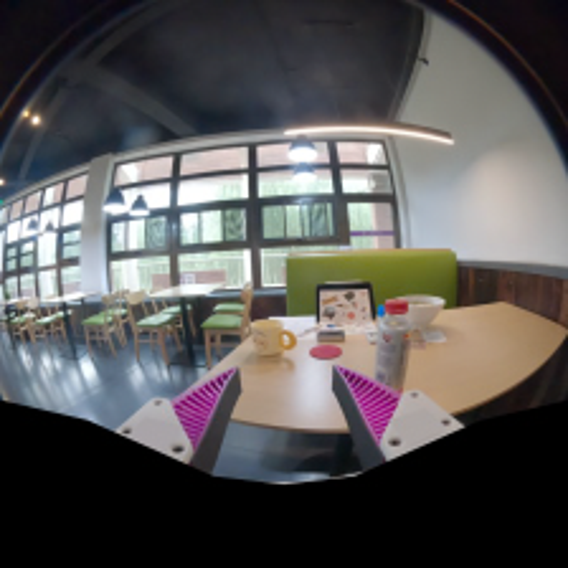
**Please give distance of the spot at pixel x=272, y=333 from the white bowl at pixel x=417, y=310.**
roughly 0.46m

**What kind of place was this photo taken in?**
A cafe or canteen-style dining area

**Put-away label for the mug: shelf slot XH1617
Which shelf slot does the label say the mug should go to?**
The label says the mug should go to shelf slot XH1617.

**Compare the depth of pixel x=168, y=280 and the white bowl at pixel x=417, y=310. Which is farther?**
Looks like pixel x=168, y=280.

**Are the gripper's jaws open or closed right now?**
The gripper is open, with a wide gap between its two jaws.

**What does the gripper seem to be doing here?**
It seems to be getting ready to pick up or move something on the table, such as the mug or the bottle.

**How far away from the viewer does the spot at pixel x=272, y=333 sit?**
Looks like 0.58m.

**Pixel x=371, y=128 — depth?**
About 1.04m from the camera.

